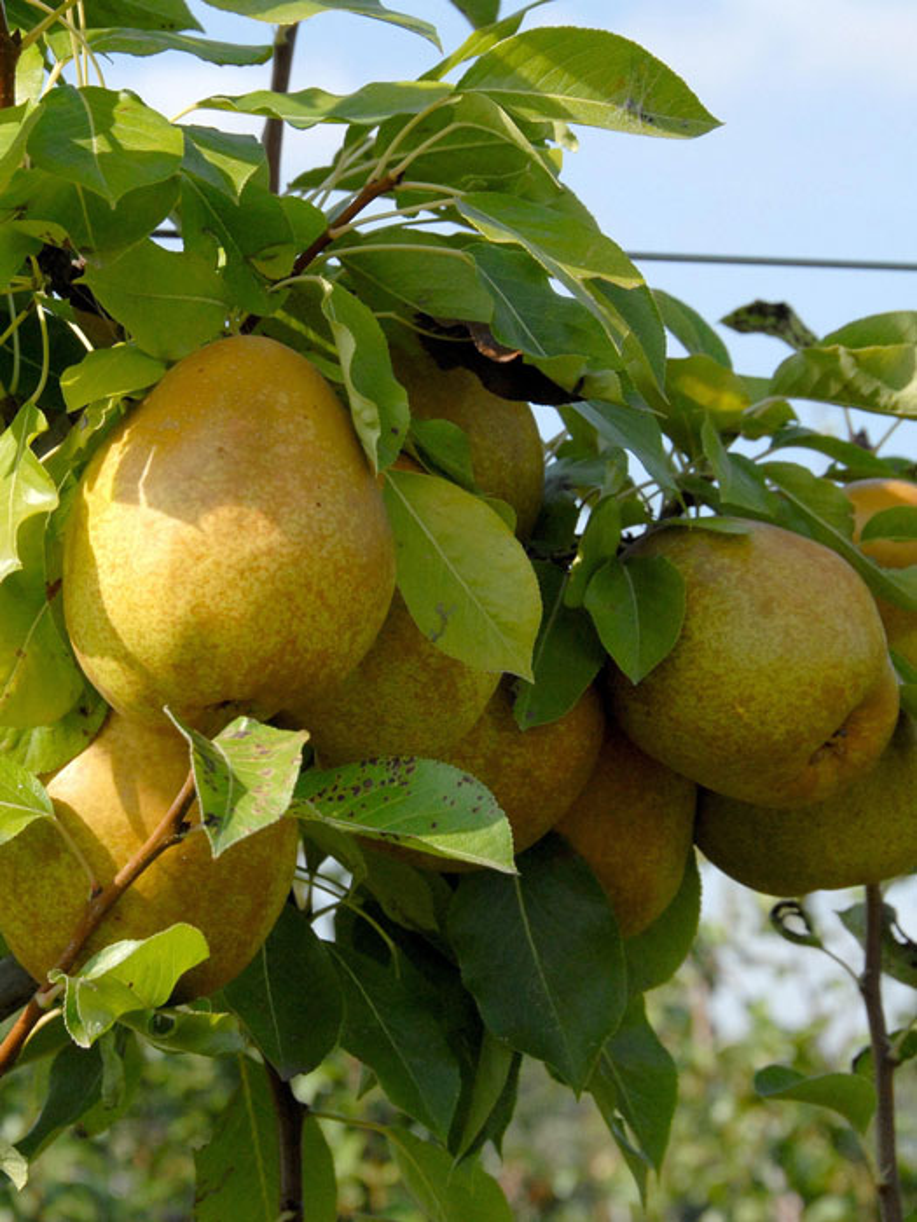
Estimate the camera's range to point (837, 384).
~74.7 centimetres
If I'm looking through this camera, how far away is the green leaf at (589, 82)?
~61.0 centimetres
Next: the ripe pear at (227, 542) or point (278, 955), which is closer to the camera?
The ripe pear at (227, 542)
Can you tell how far point (774, 875) is from the camera?
~74.5 centimetres
